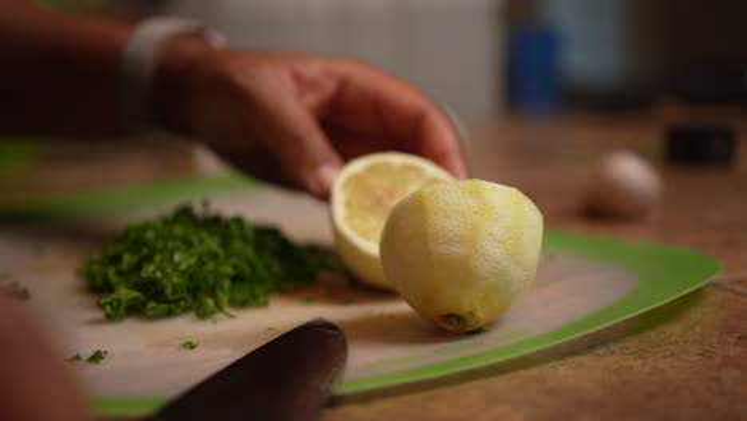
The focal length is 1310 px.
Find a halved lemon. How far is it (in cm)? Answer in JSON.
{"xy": [374, 204], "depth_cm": 52.7}
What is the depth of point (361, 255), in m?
0.506
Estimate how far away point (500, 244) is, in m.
0.445
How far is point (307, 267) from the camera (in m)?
0.534
